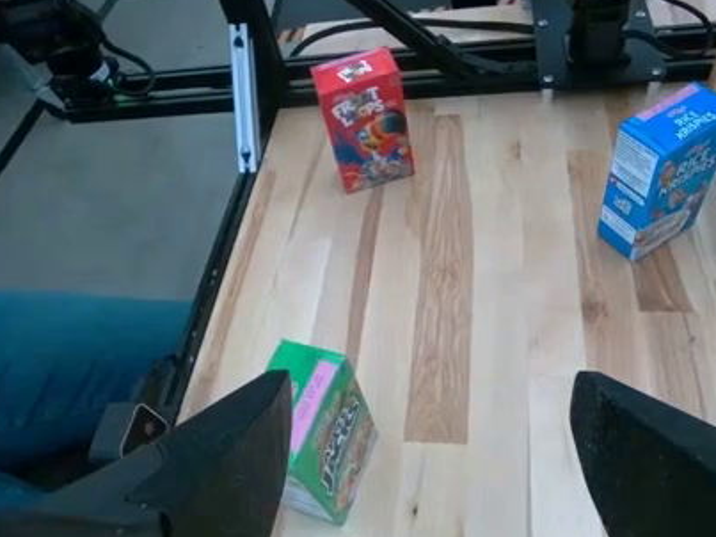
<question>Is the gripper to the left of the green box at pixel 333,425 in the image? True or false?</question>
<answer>False</answer>
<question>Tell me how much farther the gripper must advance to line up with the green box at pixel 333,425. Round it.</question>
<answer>That'd be 20 cm.</answer>
